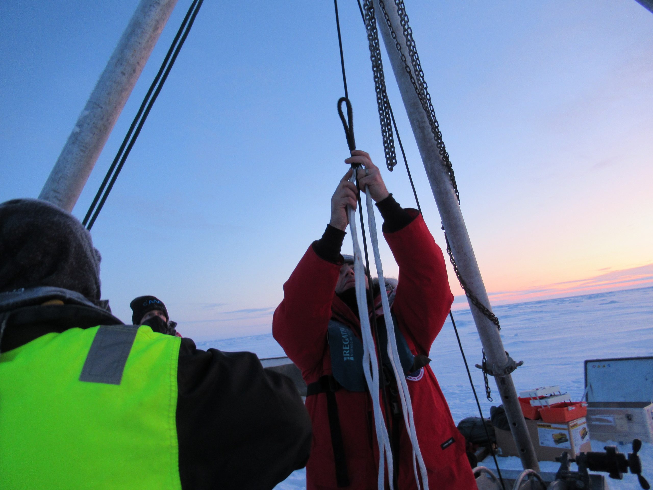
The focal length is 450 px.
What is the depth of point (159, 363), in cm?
71.6
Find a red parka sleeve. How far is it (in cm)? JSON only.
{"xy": [420, 282], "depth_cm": 133.5}
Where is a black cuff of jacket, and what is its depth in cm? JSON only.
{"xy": [330, 244], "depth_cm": 125.0}
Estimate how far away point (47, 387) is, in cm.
68.1
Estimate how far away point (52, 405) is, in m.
0.675
